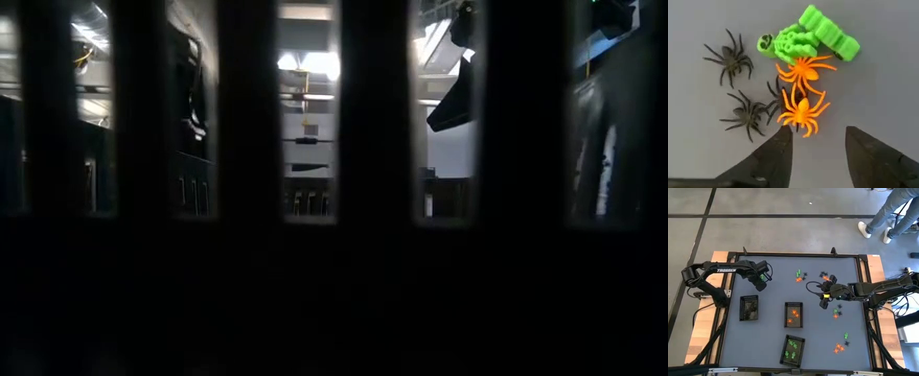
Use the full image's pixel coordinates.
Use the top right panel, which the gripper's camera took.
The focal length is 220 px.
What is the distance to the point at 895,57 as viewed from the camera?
11.5cm

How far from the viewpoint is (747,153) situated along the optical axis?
0.477ft

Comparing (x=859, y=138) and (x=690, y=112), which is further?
(x=690, y=112)

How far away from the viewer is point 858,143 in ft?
0.272

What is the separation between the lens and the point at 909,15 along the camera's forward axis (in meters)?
0.110

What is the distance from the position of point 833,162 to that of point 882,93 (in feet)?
0.167

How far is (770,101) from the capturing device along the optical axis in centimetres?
13.5

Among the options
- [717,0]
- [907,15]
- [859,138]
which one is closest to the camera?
[859,138]

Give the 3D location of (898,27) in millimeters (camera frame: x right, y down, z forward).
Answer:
(54, -34, 112)

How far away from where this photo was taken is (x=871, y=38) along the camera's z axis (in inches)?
4.57

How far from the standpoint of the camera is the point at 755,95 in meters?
0.137

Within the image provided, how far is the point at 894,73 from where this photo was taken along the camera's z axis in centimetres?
11.6

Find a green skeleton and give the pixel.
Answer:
(807, 38)

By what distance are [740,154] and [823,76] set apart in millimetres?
77

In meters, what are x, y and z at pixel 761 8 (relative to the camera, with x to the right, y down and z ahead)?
(-0.019, -0.050, 0.128)

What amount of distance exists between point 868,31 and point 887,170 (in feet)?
0.257

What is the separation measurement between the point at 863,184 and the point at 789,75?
7.0 cm

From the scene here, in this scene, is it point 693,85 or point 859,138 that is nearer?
point 859,138
